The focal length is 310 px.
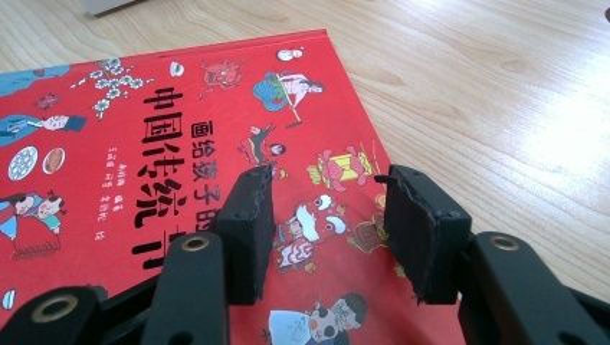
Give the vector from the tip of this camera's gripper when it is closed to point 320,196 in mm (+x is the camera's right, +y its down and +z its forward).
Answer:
(-3, 2, 5)

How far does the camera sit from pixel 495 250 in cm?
6.2

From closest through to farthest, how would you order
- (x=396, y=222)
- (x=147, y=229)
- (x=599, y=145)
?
(x=396, y=222) < (x=147, y=229) < (x=599, y=145)

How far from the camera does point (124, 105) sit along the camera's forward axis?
0.146 metres

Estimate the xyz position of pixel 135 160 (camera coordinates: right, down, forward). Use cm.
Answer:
(-6.9, -0.5, 12.7)

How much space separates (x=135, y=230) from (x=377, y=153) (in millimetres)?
96

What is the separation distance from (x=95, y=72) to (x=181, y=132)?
69 mm

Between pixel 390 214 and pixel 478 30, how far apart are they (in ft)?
0.567

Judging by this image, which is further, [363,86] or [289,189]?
[363,86]

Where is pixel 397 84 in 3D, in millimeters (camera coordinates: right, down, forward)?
(51, -48, 171)

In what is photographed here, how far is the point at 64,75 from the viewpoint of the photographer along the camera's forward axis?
16.0cm

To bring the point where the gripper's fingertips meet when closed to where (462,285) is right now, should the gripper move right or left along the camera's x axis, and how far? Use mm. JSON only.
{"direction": "right", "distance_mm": 26}

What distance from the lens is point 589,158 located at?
14.1cm

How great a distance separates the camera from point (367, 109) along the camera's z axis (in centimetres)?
15.9

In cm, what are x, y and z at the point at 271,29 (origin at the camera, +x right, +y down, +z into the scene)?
(-2.2, -9.3, 20.2)

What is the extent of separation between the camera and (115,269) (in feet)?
0.335

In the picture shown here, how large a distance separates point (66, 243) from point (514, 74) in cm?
22.7

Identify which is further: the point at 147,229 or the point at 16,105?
the point at 16,105

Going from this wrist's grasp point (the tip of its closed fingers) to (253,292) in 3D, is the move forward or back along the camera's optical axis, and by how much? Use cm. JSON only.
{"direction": "back", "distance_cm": 4.0}

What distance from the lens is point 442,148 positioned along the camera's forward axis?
0.145m

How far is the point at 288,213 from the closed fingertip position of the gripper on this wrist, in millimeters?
17

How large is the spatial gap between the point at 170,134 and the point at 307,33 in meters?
0.098

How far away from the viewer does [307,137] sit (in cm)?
13.4

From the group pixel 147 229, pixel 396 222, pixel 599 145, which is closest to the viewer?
pixel 396 222

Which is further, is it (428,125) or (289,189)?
(428,125)

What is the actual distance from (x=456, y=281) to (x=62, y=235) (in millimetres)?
125

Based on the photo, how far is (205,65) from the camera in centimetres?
16.3
